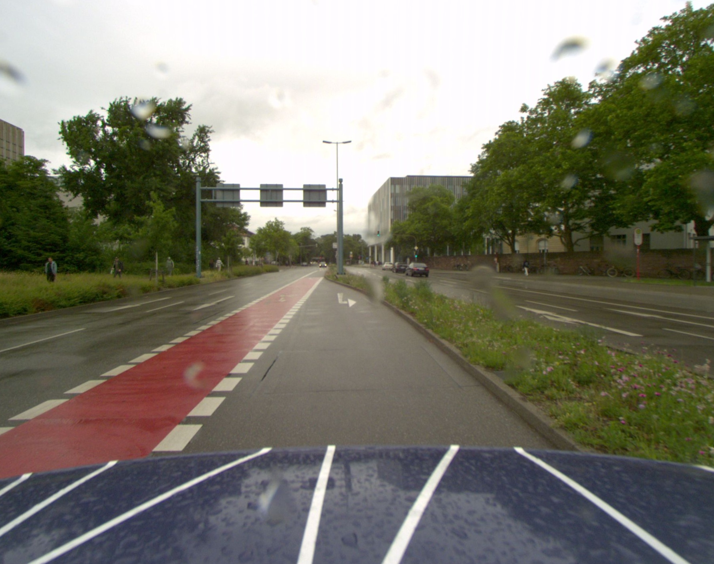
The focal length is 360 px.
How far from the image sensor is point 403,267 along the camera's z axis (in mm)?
48453

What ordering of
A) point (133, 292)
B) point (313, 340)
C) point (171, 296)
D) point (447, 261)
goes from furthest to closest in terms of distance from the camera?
point (447, 261) > point (171, 296) > point (133, 292) > point (313, 340)

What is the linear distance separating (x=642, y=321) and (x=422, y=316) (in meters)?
6.50

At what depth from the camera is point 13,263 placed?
25146 mm

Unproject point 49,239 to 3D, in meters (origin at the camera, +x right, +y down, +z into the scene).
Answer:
(-22.30, -3.03, 24.67)

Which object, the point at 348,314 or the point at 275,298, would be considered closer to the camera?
the point at 348,314

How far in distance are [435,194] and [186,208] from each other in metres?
46.9

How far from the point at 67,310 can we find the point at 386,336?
11.7 meters

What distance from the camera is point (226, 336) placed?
8306mm

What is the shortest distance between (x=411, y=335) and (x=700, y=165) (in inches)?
870

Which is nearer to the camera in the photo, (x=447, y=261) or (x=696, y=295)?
(x=696, y=295)

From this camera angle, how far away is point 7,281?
690 inches

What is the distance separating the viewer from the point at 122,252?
4352cm

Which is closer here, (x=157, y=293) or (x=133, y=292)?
(x=133, y=292)

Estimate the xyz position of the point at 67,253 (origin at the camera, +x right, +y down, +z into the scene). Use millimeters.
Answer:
(-21371, -2058, 25237)

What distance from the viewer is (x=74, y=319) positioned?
36.2ft

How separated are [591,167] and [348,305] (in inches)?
957

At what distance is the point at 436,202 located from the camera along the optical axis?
63075 mm

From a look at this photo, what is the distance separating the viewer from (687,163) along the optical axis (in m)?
21.4

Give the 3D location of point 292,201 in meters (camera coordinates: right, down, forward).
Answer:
(-5.00, -6.16, 27.13)

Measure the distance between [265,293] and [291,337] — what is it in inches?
440

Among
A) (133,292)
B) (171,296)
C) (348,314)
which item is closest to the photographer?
(348,314)

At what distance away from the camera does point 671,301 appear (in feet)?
55.1
